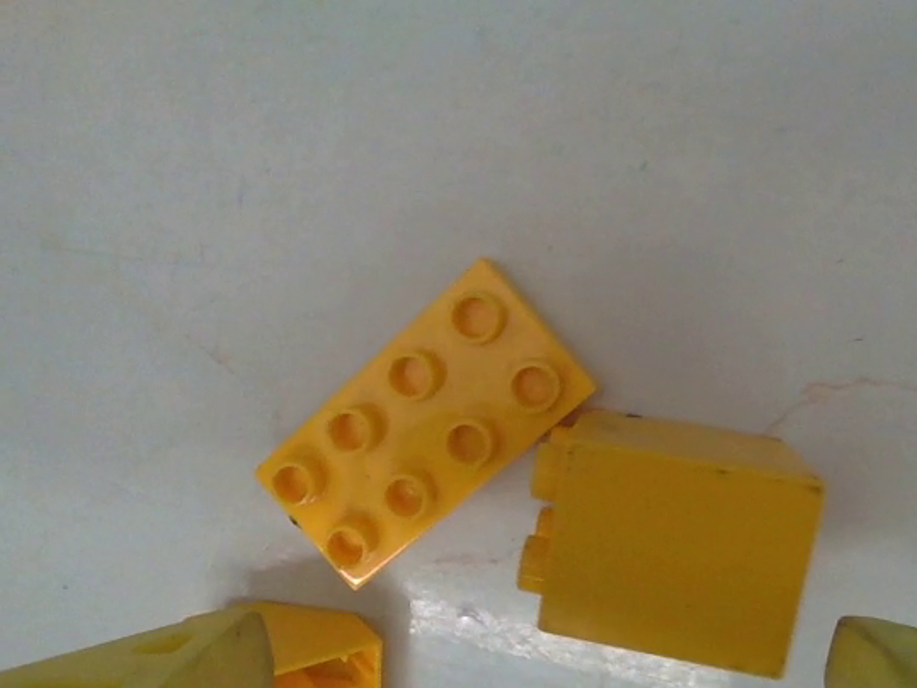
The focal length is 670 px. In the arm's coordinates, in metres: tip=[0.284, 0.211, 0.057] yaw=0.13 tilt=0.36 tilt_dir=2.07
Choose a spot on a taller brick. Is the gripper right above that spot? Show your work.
Taller brick: at (672, 545)
Spot straight below the gripper: (560, 614)
Gap right in the picture ≈ 0.017 m
Gap up in the picture ≈ 0.012 m
Picture right, in the arm's axes = (cos(yaw), sin(yaw)) = (cos(0.13), sin(0.13)) = (0.992, 0.130)
Picture up, in the arm's axes = (-sin(yaw), cos(yaw)) = (-0.130, 0.992)
Move = gap right × picture right + gap up × picture up = 0.017 × (0.992, 0.130) + 0.012 × (-0.130, 0.992) = (0.015, 0.014) m
Goal = tip + move = (0.284, 0.211) + (0.015, 0.014) = (0.299, 0.225) m
Length of the move = √(0.015² + 0.014²) = 0.021 m
Lined up (within 0.02 m)? 0.021 ≥ 0.02, so no
